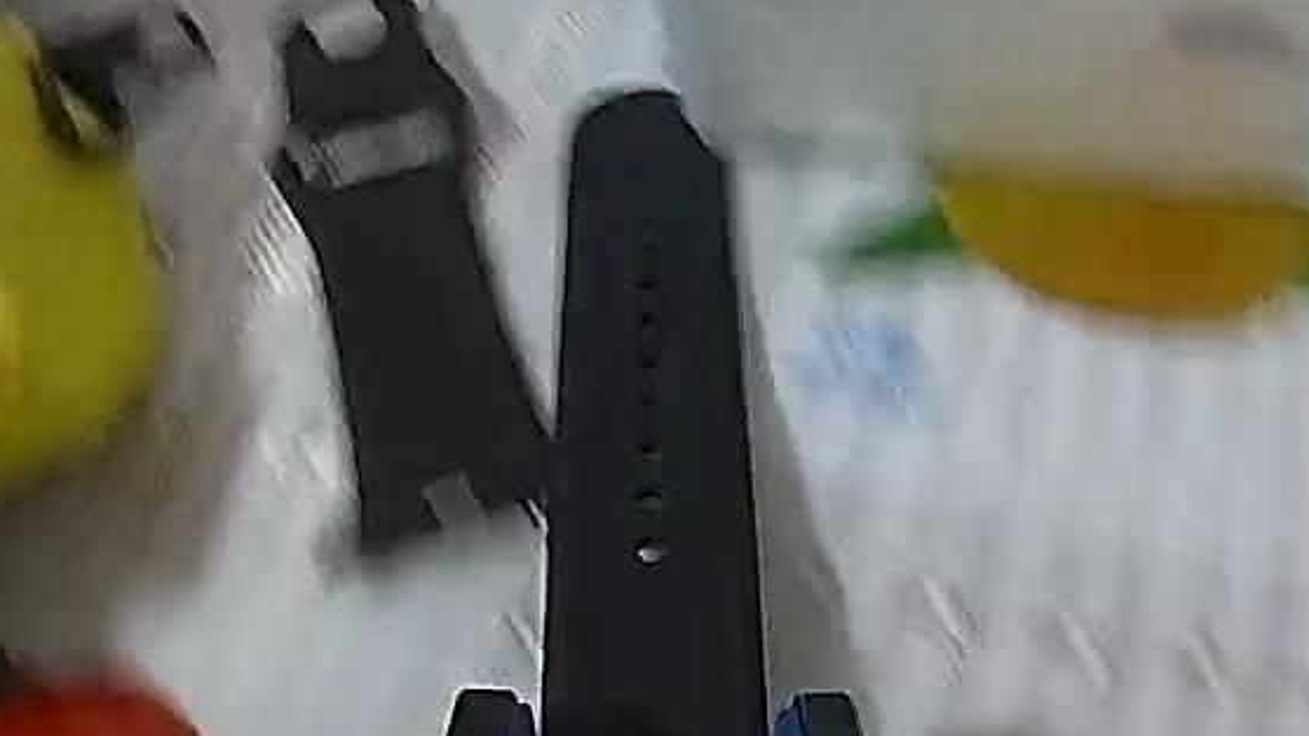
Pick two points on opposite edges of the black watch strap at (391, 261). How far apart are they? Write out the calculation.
Physical size ≈ 2.1 cm
Edge pixels: (320, 278), (483, 241)
Size in the image = √((483 - 320)² + (278 - 241)²) = 167 px
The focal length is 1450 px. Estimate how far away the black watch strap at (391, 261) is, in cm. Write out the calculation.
Distance from the camera = focal length × physical size / size in the image = 1450 × 2.1 / 167 = 18.2 cm
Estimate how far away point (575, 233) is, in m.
0.171
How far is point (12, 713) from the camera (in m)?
0.151
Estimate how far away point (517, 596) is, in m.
0.153
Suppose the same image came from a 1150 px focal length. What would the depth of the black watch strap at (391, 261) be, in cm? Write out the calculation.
Distance from the camera = focal length × physical size / size in the image = 1150 × 2.1 / 167 = 14.5 cm
